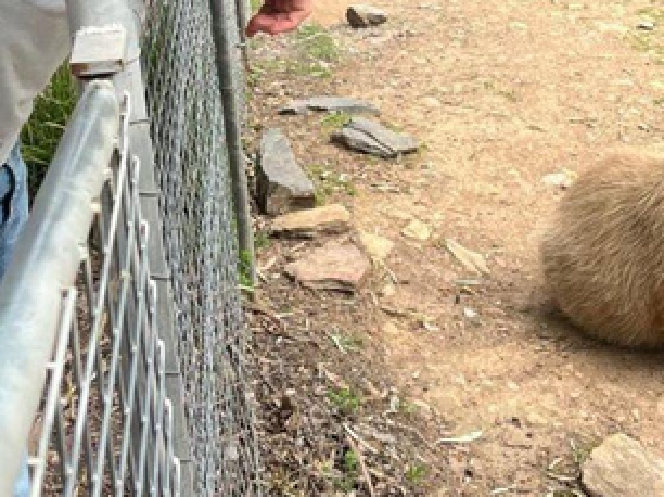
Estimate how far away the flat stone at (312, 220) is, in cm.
478.1
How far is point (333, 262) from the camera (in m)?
4.496
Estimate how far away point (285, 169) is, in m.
4.969
